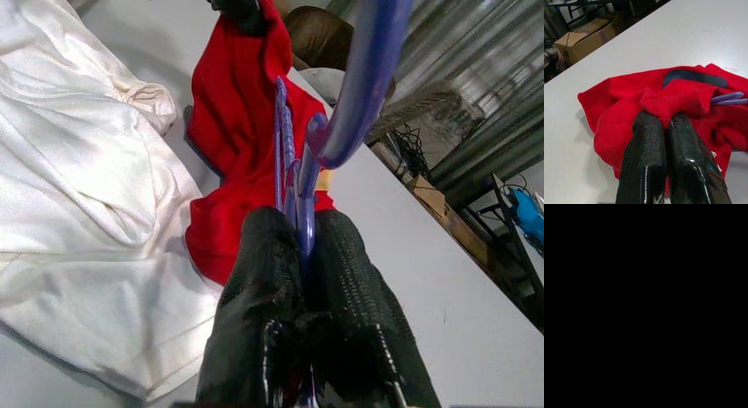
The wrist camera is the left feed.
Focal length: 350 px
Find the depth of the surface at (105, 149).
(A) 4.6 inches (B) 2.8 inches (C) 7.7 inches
C
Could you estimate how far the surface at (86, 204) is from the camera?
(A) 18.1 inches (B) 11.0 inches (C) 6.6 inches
C
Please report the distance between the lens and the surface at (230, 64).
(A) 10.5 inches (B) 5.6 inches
A
